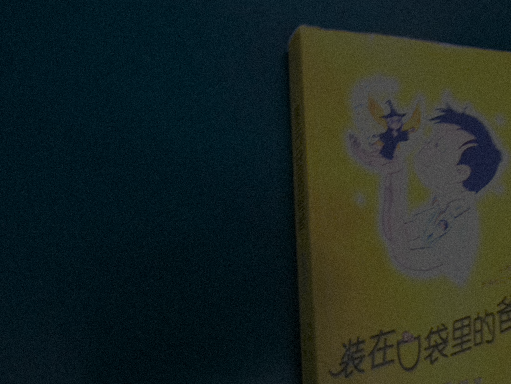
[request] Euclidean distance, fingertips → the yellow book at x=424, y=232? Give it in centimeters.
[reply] 9.1 cm
